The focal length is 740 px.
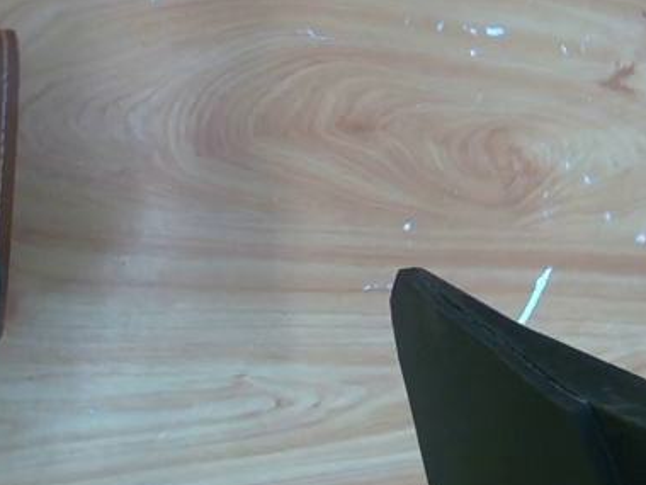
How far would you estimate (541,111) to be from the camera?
0.971 feet

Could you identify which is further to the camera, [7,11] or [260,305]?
[260,305]

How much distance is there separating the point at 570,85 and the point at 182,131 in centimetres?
16.9

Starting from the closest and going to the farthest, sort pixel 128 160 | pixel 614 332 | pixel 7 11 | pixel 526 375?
pixel 526 375 → pixel 7 11 → pixel 128 160 → pixel 614 332

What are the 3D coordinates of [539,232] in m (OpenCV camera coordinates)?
(0.083, -0.005, 0.305)

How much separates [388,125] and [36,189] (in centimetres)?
12.1

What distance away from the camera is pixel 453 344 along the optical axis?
119mm

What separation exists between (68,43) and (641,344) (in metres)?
0.284

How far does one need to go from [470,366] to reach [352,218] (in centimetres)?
14.0

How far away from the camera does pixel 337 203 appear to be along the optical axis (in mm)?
245

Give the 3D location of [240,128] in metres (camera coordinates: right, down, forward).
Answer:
(-0.025, -0.034, 0.219)

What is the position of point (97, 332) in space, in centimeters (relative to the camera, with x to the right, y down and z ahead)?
(-6.4, 2.6, 20.3)

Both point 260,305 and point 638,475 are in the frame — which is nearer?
point 638,475

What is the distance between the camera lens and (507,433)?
0.100 metres

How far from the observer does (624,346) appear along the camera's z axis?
34.8 cm

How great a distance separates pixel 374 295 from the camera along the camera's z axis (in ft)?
0.854

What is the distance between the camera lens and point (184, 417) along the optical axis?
223 millimetres

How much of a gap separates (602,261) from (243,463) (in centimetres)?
17.9

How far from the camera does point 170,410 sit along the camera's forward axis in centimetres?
22.0

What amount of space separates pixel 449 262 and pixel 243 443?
99mm

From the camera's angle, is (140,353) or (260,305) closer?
(140,353)

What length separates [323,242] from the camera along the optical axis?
244 millimetres

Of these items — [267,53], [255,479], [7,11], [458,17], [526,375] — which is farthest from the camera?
[458,17]
